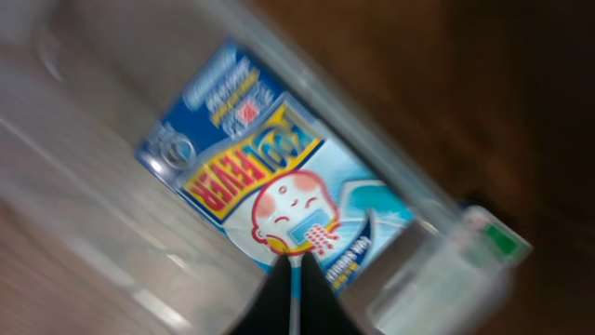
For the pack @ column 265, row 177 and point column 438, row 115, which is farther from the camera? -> Point column 438, row 115 is more distant.
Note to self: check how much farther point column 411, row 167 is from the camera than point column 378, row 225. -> Looks like 4.5 cm.
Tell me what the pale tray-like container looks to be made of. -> It seems to be made of translucent plastic.
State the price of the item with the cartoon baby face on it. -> Can't tell from the photo.
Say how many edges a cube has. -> A cube has twelve edges.
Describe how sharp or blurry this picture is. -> The whole picture is soft and blurry, especially toward the edges.
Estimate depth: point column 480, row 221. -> Roughly 22.0 cm.
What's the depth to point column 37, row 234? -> That's 24.4 cm.
